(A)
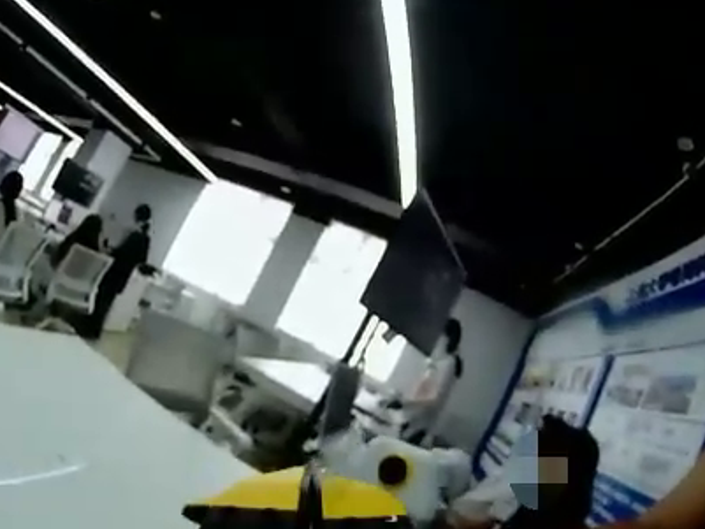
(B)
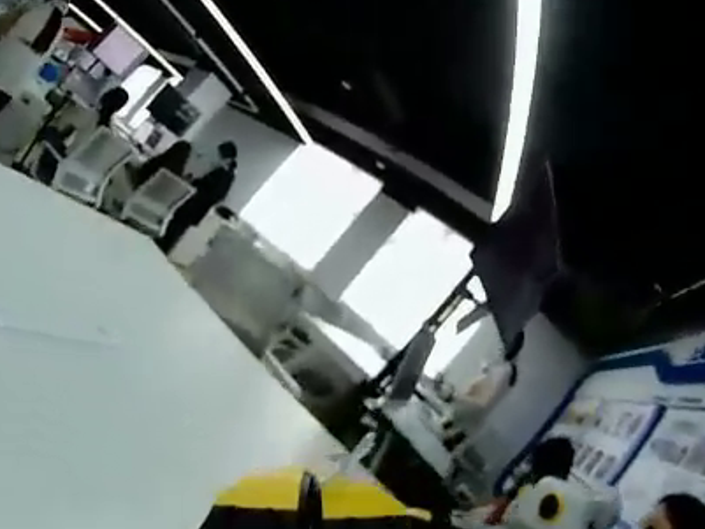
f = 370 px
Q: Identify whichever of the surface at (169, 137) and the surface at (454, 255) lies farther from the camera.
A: surface at (454, 255)
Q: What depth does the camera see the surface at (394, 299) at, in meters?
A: 4.90
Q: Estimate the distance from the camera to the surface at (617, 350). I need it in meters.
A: 3.55
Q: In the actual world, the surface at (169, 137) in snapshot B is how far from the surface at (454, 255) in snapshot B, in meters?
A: 3.77
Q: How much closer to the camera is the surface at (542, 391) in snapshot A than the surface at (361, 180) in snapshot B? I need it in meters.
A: 2.35
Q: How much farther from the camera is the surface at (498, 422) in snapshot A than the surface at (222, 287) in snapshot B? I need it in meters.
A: 2.40
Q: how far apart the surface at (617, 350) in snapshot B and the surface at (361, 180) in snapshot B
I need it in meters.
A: 4.23
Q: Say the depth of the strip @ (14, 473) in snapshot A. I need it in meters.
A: 0.31
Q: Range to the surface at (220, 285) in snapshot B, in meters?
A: 1.42
